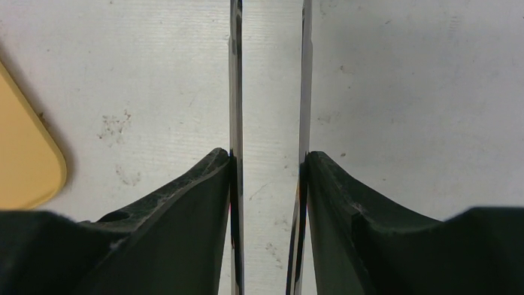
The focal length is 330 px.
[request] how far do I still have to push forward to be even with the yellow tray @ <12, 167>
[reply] Ignoring sideways offset, the yellow tray @ <12, 167> is ahead of the fingertips along the gripper's axis by 3 in.
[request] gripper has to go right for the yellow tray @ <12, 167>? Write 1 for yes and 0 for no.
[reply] 0
